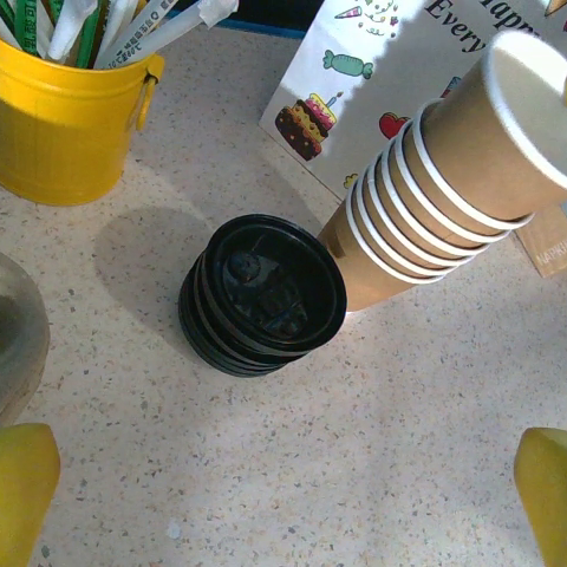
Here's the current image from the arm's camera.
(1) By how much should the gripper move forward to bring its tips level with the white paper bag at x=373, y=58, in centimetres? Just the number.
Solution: 30.6
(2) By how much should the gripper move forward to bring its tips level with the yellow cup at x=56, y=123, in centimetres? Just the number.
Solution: 18.8
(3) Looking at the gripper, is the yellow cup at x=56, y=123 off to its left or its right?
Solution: left
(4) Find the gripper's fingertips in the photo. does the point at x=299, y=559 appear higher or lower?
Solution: lower
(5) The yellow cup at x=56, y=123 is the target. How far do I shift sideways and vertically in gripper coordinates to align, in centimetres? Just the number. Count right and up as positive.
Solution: (-12.4, 3.8)
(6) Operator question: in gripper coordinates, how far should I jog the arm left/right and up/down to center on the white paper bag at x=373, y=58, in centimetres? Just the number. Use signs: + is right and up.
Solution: (6.3, 6.7)
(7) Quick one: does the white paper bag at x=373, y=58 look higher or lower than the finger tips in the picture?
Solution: higher
